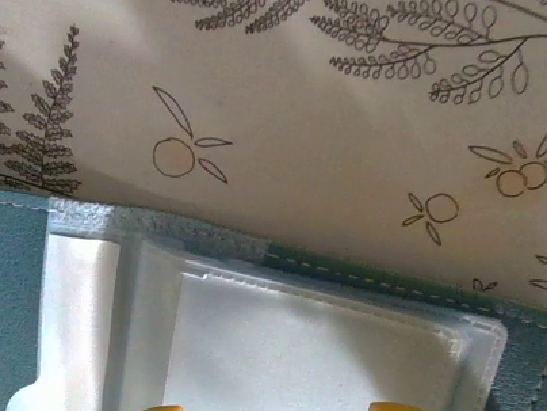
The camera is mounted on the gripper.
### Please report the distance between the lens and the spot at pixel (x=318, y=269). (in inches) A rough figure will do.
4 inches

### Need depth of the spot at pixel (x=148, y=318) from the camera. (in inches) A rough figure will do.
4 inches

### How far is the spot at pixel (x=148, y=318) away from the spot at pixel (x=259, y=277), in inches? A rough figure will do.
1 inch

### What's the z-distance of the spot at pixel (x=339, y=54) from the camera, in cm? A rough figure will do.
10 centimetres

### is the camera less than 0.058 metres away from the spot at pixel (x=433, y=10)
No

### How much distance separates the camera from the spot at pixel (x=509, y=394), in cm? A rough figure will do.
10 centimetres

